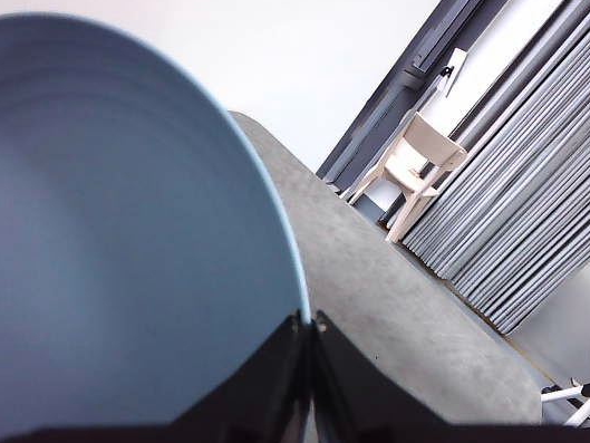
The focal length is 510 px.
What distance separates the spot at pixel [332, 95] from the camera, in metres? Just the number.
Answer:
1.35
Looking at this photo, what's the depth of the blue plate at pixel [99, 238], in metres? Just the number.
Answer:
0.18
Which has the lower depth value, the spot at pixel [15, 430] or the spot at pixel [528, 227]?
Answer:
spot at pixel [15, 430]
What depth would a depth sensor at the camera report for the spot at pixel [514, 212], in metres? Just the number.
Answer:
3.03
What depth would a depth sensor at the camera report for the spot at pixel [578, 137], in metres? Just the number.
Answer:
2.81
